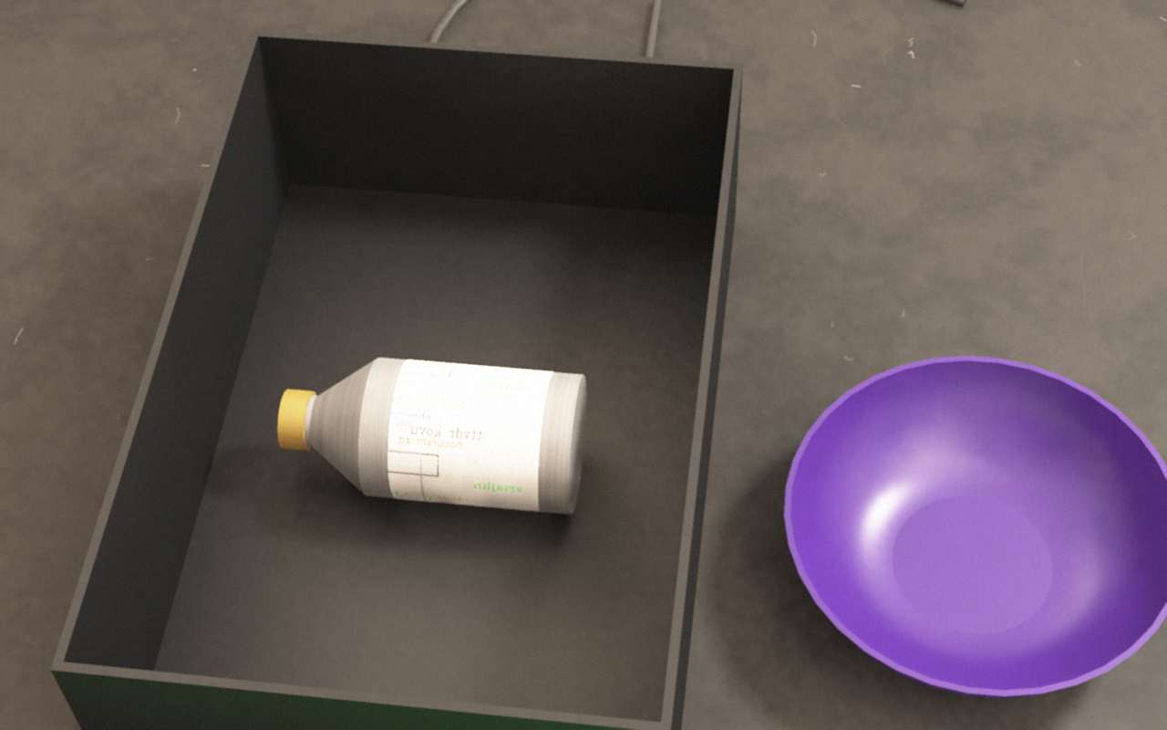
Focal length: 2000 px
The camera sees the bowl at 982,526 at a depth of 997mm.
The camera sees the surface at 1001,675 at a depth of 935mm.
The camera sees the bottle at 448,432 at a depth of 964mm.
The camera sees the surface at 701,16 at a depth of 1223mm.
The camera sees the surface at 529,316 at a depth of 1085mm.
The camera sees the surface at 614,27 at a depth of 1219mm.
